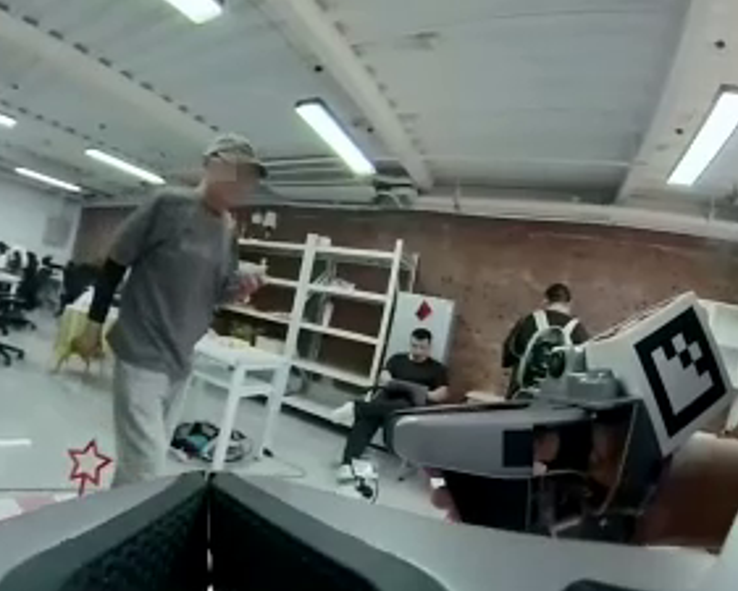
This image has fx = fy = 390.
farther from viewpoint the spot at pixel 284,195 vs the spot at pixel 158,48: spot at pixel 284,195
farther from viewpoint the spot at pixel 300,27 vs the spot at pixel 510,266: spot at pixel 510,266
farther from viewpoint the spot at pixel 11,445 vs the spot at pixel 466,376: spot at pixel 466,376
range to the spot at pixel 321,369 (m): 4.31
3D distance between the spot at pixel 11,445 and the spot at pixel 300,27 (m): 2.99
